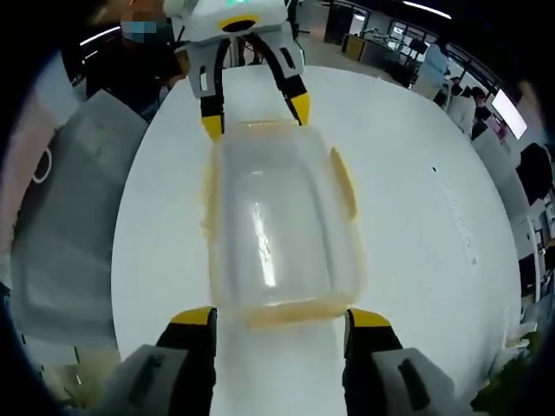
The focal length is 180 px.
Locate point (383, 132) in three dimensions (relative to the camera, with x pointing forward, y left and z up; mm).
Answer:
(296, -214, 185)

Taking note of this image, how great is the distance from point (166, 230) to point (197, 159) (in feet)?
0.370

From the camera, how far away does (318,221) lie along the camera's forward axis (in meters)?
0.207

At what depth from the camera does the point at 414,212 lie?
0.221m

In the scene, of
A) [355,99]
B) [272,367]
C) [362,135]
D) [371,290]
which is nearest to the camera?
[272,367]

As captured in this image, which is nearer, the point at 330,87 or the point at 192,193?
the point at 192,193

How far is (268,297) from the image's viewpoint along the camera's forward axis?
0.561 ft

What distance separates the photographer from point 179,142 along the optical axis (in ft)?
0.842

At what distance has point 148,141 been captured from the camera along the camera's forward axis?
0.262 meters

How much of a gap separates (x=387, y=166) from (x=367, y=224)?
124 millimetres

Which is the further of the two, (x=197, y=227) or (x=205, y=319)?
(x=197, y=227)

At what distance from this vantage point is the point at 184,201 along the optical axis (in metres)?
0.210

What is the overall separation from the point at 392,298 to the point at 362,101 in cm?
43.3

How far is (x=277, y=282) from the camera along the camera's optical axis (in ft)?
0.583

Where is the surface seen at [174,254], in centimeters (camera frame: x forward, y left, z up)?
(18.2, 11.8, -3.6)

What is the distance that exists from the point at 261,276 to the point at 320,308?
0.068 metres

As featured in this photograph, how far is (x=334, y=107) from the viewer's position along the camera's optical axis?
0.318 metres
